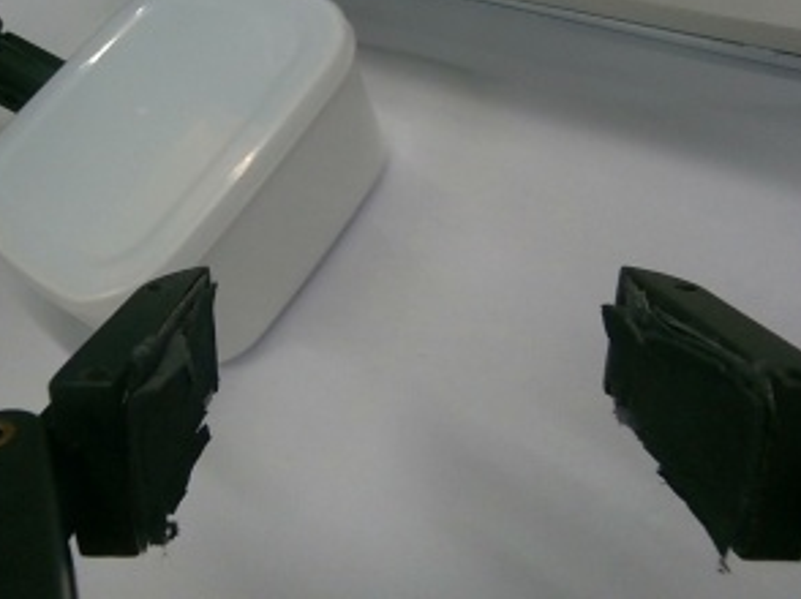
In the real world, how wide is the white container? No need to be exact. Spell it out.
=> Twelve centimetres.
